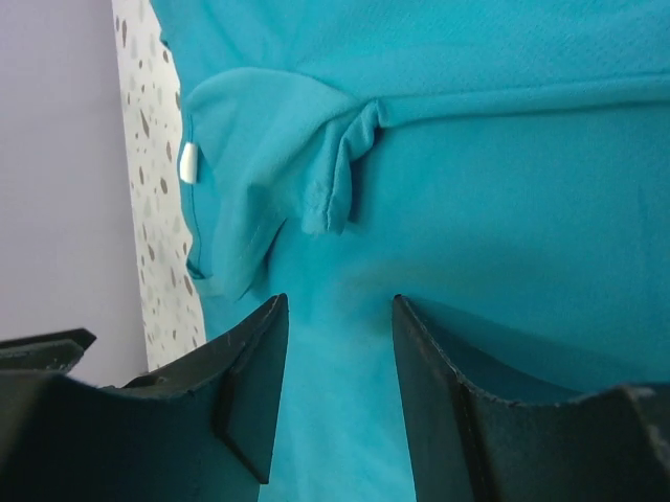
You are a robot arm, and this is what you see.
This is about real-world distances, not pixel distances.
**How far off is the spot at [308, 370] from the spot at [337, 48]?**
It comes to 14.5 centimetres.

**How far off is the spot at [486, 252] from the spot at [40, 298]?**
It comes to 53.9 centimetres.

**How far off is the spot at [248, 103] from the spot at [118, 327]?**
It comes to 46.1 centimetres.

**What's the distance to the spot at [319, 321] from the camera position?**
Its depth is about 18.9 centimetres.

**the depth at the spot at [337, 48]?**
Around 14.7 centimetres.

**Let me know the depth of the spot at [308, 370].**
It's about 20.6 centimetres away.

